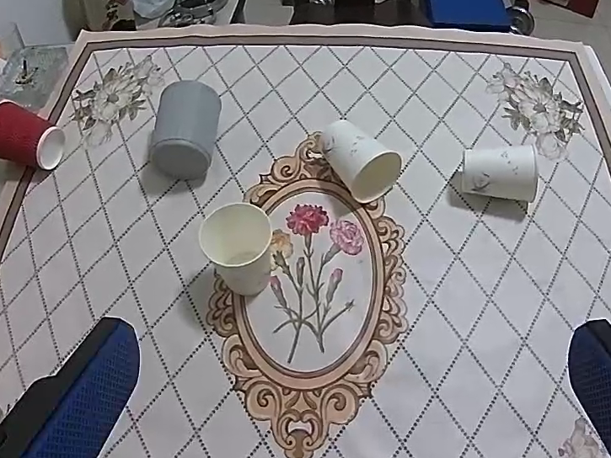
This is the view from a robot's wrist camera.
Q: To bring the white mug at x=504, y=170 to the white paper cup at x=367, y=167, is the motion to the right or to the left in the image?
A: left
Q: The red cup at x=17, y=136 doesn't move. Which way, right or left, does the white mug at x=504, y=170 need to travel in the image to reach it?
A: left
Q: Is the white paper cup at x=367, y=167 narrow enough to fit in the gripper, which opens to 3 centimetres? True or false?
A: false
